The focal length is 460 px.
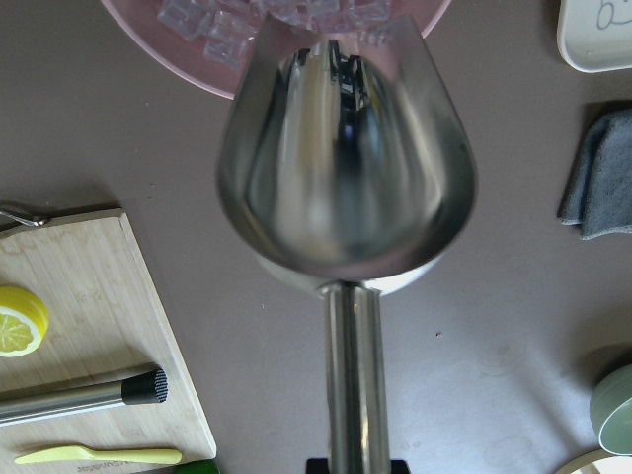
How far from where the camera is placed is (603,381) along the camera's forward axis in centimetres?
54.6

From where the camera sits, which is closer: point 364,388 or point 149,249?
point 364,388

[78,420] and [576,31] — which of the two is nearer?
[576,31]

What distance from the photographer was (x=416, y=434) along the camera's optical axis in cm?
57.9

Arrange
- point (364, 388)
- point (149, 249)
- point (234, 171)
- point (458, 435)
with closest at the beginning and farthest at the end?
point (364, 388)
point (234, 171)
point (149, 249)
point (458, 435)

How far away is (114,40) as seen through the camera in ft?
1.03

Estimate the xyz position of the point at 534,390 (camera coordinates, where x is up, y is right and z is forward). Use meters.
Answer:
(-0.191, 0.268, 0.562)

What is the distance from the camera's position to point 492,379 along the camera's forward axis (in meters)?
0.54

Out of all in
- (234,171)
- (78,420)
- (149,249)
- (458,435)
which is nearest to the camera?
(234,171)

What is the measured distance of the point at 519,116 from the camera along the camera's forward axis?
0.38m

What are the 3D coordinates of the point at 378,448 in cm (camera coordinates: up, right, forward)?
(-4.8, 1.4, 10.2)

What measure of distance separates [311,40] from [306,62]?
21mm

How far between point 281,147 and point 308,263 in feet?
0.15

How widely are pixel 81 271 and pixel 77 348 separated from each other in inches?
3.50

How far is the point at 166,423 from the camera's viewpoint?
0.49 meters

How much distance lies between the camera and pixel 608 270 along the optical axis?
1.559ft

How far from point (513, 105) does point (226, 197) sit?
1.012 feet

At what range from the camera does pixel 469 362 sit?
0.52 meters

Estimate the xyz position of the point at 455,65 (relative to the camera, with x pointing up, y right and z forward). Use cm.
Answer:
(13.1, 10.6, 35.1)

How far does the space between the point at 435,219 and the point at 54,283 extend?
1.180 feet

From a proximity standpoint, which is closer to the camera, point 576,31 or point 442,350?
point 576,31

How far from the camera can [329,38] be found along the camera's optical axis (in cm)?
18.3

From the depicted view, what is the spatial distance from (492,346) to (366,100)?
0.43m
